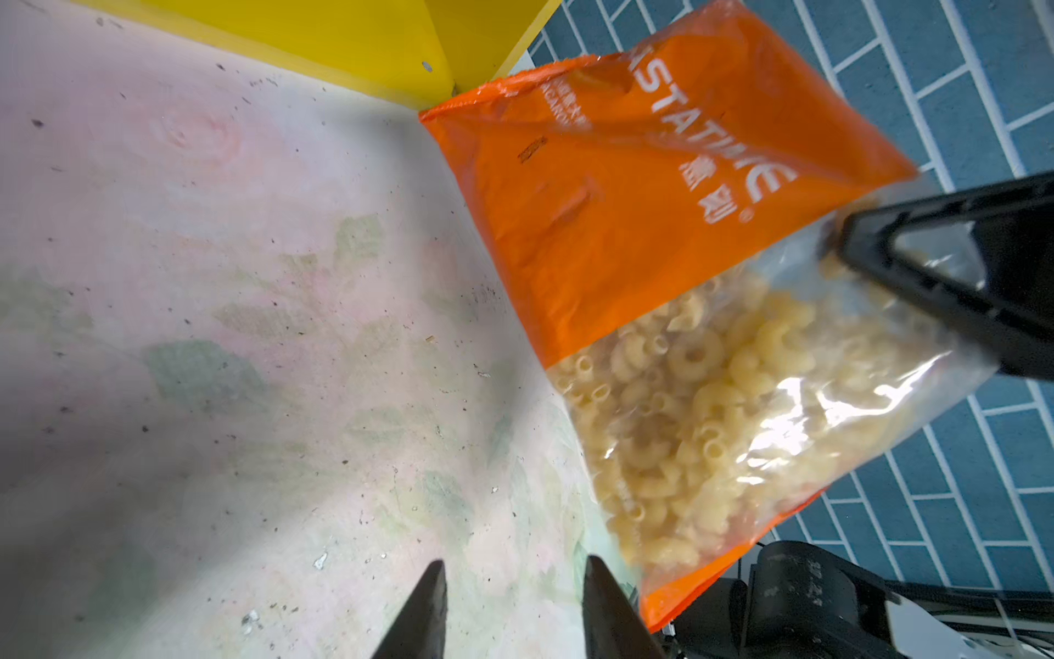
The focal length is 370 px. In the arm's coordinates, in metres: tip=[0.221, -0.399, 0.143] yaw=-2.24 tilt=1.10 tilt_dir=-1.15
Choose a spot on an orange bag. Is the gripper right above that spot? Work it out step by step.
Orange bag: pixel (638, 166)
Going straight down, the gripper lands at: (325, 564)
Gap right in the picture ~ 0.045 m
Gap up in the picture ~ 0.146 m
Picture right, in the arm's axes = (cos(yaw), sin(yaw)) = (cos(-2.24), sin(-2.24)) = (-0.620, -0.784)
Picture up, in the arm's axes = (-sin(yaw), cos(yaw)) = (0.784, -0.620)
Move = gap right * picture right + gap up * picture up = 0.045 * (-0.620, -0.784) + 0.146 * (0.784, -0.620) = (0.087, -0.126) m
Target = tip + move = (0.221, -0.399) + (0.087, -0.126) = (0.308, -0.525) m
Length of the move = sqrt(0.087**2 + (-0.126)**2) = 0.153 m
Lined up (within 0.02 m)? 0.153 >= 0.02, so no
